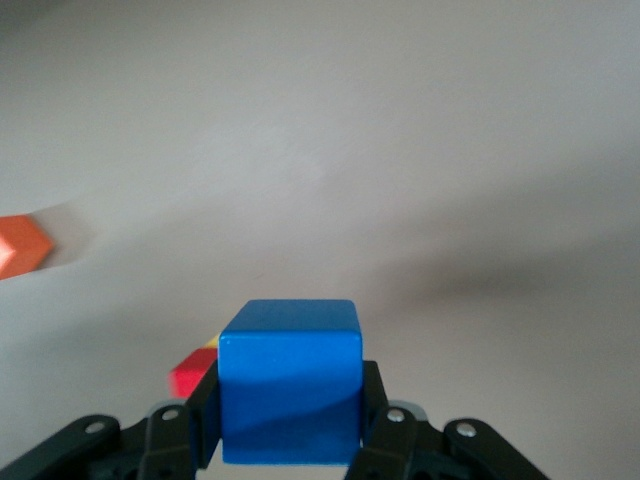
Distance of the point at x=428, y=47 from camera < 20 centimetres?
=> No
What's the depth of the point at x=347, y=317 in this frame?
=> 15.7 centimetres
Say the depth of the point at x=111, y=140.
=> 40.1 centimetres
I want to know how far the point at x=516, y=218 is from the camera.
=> 34.2 centimetres
